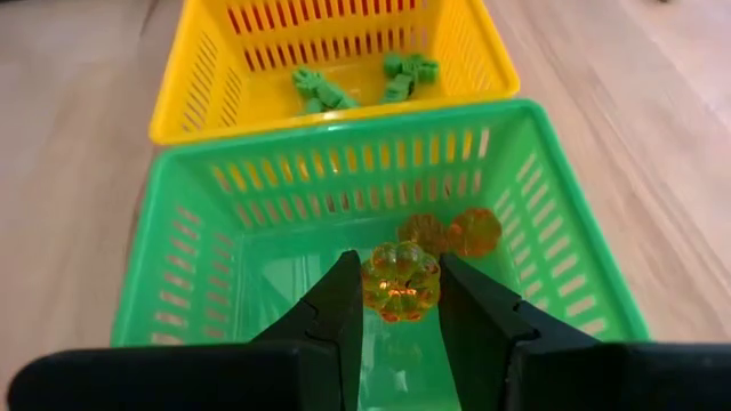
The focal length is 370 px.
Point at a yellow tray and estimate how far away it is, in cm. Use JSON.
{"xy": [195, 103], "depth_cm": 18.1}
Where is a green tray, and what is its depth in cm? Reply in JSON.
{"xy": [229, 206], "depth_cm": 16.8}
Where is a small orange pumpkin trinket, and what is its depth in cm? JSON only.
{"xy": [399, 283], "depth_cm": 10.0}
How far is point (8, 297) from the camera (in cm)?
18.1
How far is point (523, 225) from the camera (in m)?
0.150
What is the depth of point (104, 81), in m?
0.261
